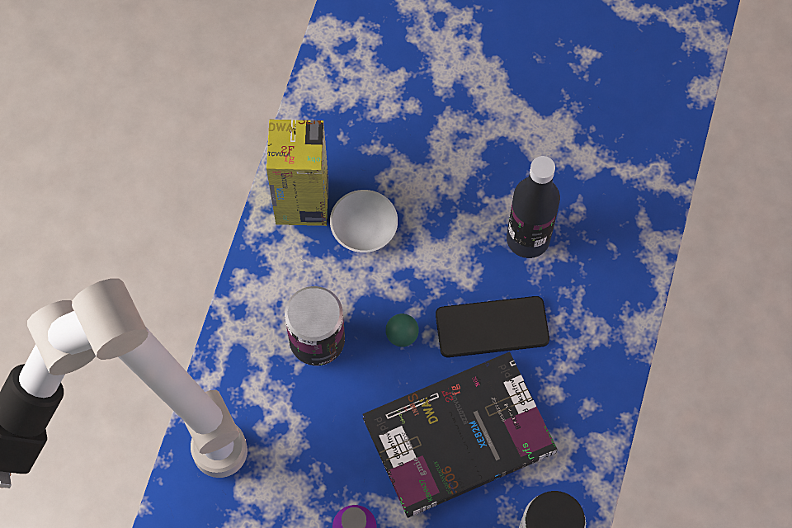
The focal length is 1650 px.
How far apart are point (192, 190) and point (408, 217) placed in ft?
3.56

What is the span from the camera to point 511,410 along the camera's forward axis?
214.2cm

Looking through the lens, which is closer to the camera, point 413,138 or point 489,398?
point 489,398

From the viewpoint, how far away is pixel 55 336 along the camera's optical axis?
1.66m

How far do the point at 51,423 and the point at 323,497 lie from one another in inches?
43.82

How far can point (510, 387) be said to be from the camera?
2.15 m

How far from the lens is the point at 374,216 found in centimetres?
225.7

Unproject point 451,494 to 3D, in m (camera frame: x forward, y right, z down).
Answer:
(2.102, 0.071, 0.293)

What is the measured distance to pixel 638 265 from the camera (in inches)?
88.07

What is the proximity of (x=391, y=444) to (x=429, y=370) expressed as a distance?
0.387 feet

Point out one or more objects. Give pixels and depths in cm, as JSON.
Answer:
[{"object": "bowl", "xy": [364, 221], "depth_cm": 225.4}, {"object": "box", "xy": [298, 172], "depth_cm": 209.1}]

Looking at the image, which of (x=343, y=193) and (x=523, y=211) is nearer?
(x=523, y=211)

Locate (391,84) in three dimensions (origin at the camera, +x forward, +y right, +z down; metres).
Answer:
(2.335, -0.006, -0.253)

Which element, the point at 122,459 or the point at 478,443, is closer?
the point at 478,443

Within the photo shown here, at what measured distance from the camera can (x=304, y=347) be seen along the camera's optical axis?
211.6cm

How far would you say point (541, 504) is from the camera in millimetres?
1982

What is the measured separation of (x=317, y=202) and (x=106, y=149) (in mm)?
1215

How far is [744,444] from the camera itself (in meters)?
3.08
